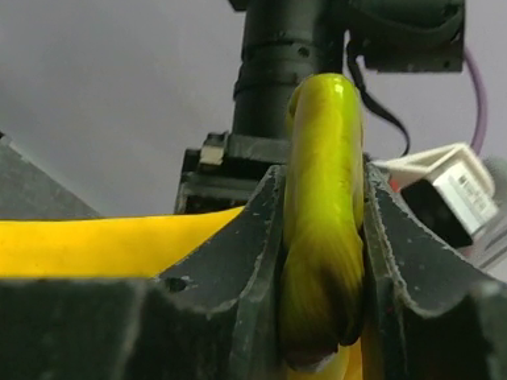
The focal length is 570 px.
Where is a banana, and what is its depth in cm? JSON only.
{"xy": [324, 193], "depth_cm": 10.3}
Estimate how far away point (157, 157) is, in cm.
77.6
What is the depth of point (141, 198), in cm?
79.5
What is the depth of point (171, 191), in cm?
79.9
